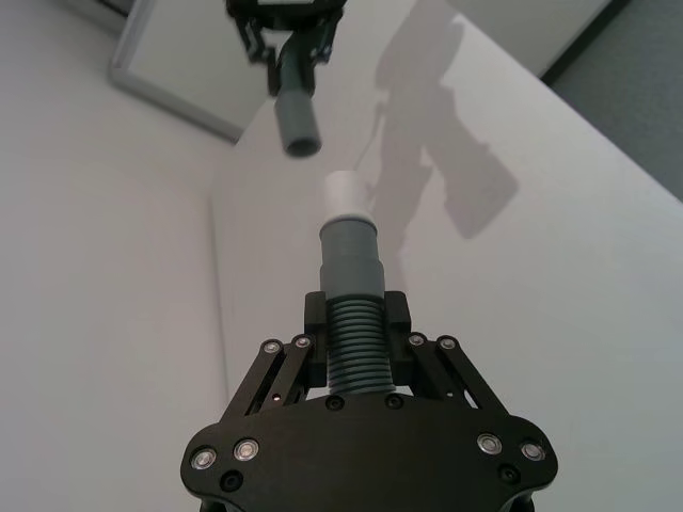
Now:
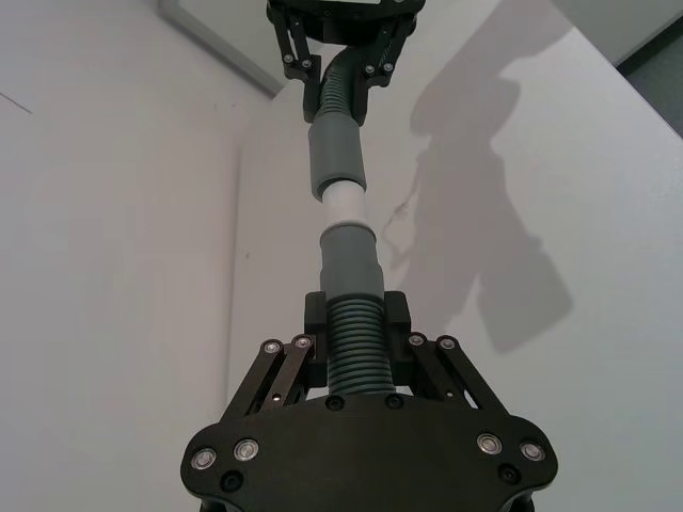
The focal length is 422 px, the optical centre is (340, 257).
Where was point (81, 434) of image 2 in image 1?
out of view
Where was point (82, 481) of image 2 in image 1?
out of view
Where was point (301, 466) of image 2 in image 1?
on the gripper
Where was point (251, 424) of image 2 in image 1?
on the gripper
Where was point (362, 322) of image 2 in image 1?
moved
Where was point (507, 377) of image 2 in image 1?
hidden
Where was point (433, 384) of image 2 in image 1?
on the gripper
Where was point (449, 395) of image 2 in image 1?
on the gripper
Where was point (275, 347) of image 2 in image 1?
on the gripper
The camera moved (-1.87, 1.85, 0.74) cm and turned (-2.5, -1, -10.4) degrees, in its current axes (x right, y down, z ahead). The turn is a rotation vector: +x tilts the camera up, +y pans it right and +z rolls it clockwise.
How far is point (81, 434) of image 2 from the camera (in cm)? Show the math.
Same point in image 1: out of view, so can't triangulate
Depth by eye ≈ 42.0 cm
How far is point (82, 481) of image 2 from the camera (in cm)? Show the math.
Same point in image 1: out of view, so can't triangulate
Depth by eye ≈ 40.3 cm
